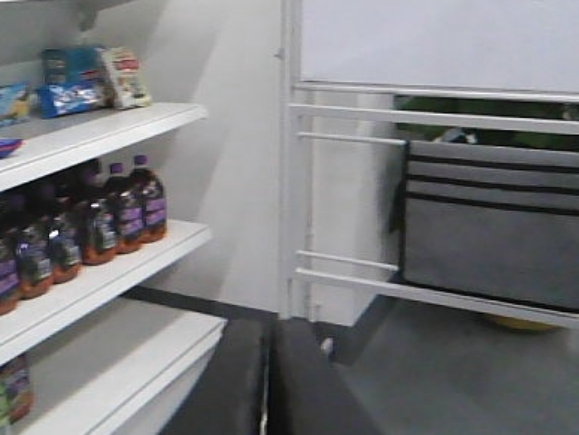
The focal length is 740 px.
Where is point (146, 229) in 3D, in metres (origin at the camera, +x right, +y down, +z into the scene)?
(-0.330, 0.029, 1.696)

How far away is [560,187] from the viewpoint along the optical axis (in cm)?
132.8

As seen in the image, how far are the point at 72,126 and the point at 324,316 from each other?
753 millimetres

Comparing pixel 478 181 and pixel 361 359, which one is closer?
pixel 478 181

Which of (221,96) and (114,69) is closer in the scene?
(114,69)

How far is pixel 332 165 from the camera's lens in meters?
1.874

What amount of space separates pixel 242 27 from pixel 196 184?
18.16 inches

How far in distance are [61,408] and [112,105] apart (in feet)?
2.287

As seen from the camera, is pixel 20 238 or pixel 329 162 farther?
pixel 329 162

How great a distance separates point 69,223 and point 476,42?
2.846ft

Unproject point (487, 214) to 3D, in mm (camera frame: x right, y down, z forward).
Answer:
(367, -5, 1390)

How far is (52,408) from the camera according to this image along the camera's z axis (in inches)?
60.70

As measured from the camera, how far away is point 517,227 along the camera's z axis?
137.6 centimetres

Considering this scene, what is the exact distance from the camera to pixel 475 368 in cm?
179.8

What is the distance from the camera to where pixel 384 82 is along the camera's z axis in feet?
4.633

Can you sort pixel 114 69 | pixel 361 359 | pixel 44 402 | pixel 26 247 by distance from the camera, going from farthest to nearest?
pixel 361 359, pixel 114 69, pixel 44 402, pixel 26 247

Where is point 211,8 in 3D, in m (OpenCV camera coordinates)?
(-0.203, -0.539, 1.883)

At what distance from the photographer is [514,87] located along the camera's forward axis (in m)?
1.318

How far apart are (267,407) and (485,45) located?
1307 mm

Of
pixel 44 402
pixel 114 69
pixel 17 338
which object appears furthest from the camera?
pixel 114 69

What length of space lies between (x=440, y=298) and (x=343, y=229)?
601 mm

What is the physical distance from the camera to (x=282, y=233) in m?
1.579

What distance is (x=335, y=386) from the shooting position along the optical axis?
9.7 centimetres
